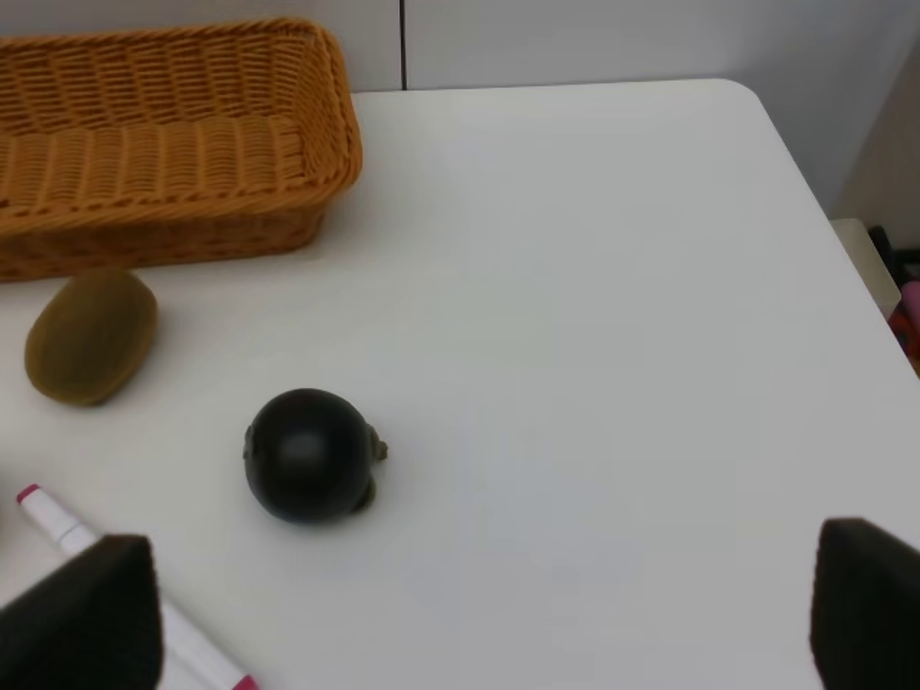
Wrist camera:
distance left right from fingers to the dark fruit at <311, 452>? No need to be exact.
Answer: Left: 3 inches
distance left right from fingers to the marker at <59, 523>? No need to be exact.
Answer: Left: 7 inches
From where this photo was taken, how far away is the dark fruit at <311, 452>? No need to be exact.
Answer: About 15 inches
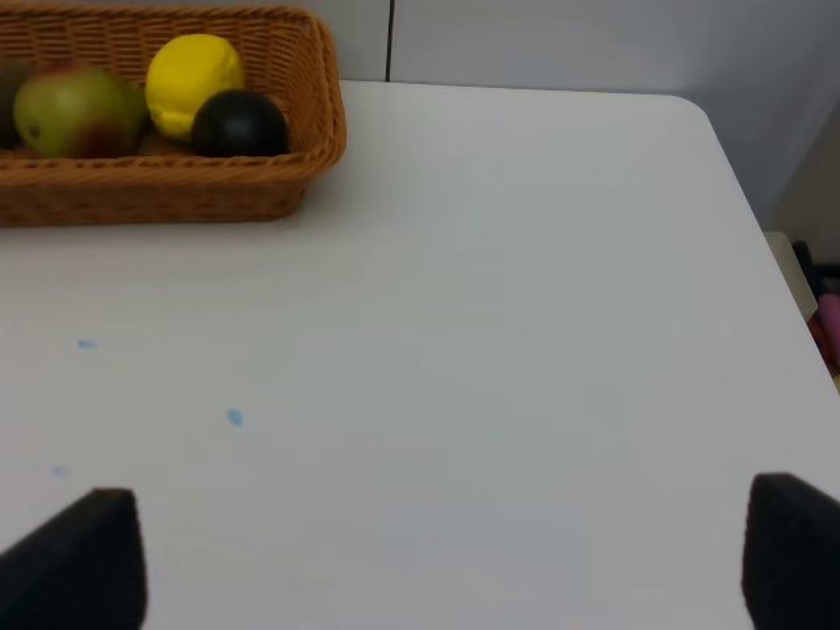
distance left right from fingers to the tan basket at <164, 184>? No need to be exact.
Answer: Left: 6 inches
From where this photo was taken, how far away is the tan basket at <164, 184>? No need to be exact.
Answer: About 19 inches
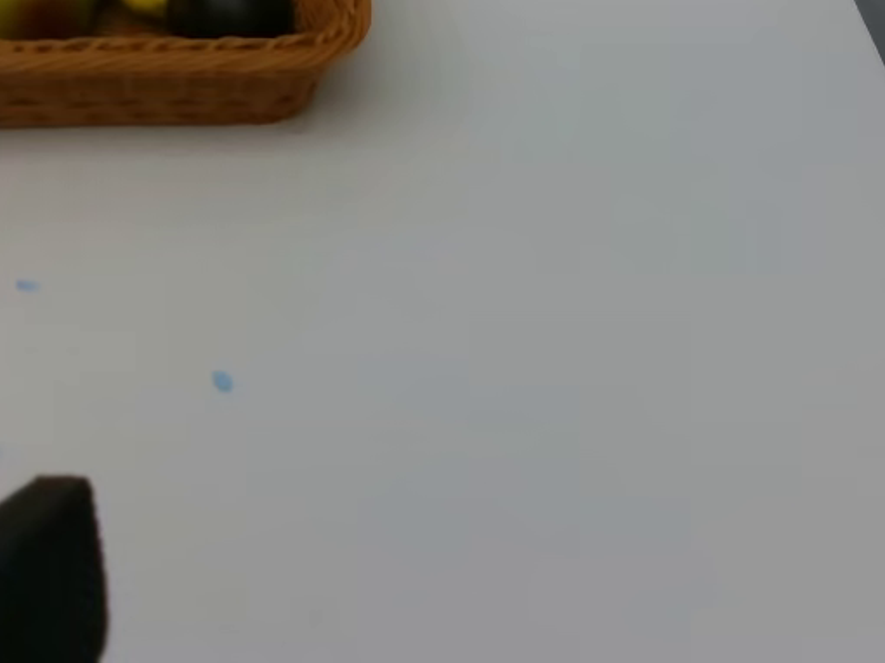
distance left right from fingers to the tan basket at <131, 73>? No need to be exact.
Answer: Left: 6 inches
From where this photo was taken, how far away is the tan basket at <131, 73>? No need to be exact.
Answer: About 19 inches
